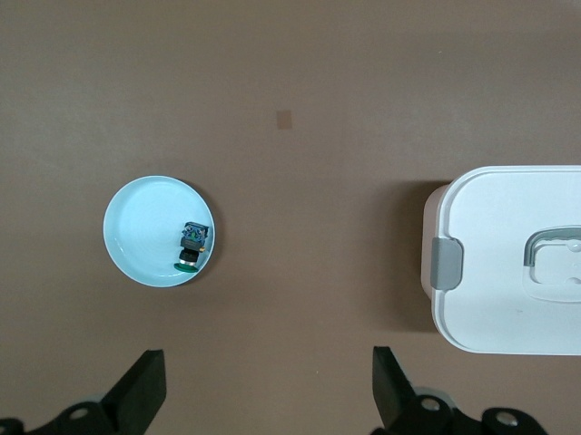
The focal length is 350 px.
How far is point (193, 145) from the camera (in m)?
0.57
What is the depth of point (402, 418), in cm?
10.0
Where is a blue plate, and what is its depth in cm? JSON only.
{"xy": [145, 227], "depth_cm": 58.8}
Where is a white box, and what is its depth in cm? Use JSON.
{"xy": [508, 272], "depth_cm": 42.7}
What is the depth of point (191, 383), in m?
0.62
